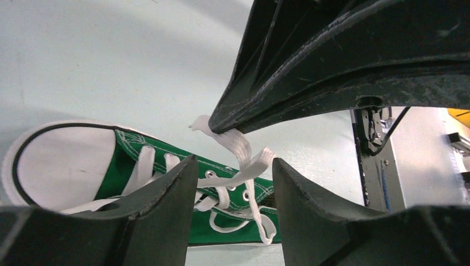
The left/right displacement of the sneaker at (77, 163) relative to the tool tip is 10 centimetres to the left.
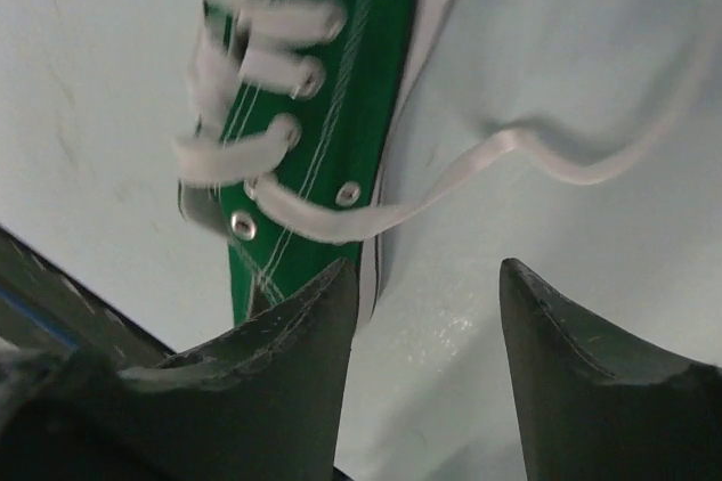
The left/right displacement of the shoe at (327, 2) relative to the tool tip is 3 centimetres to the left.
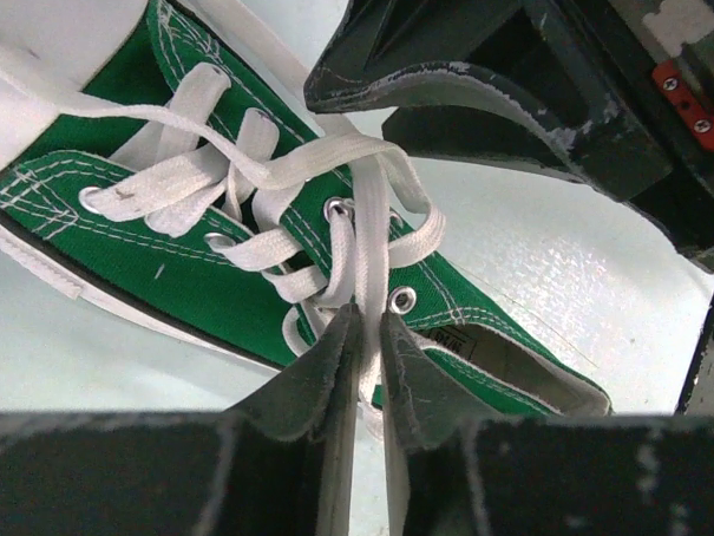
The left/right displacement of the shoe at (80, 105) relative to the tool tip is 7 centimetres to the left.
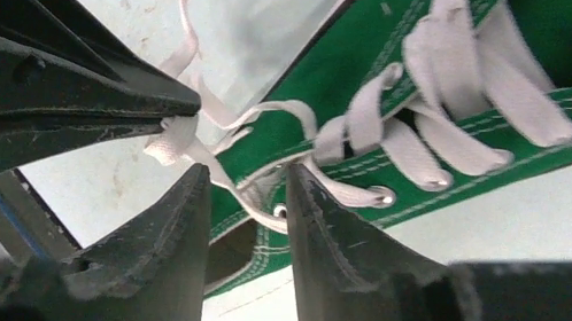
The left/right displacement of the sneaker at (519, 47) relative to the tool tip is 7 centimetres to the right.
